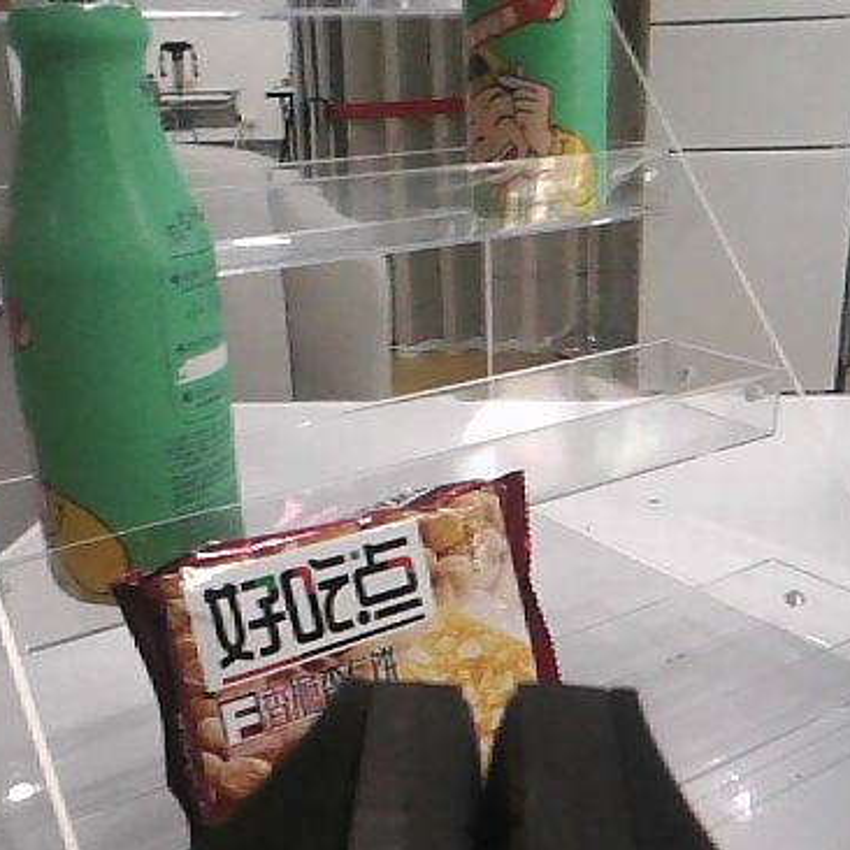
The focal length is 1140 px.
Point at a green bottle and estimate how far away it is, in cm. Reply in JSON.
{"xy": [107, 249], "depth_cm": 33.4}
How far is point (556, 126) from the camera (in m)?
0.50
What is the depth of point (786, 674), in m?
0.52
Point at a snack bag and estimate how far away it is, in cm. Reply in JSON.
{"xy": [412, 591], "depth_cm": 37.2}
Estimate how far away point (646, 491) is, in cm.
73.0
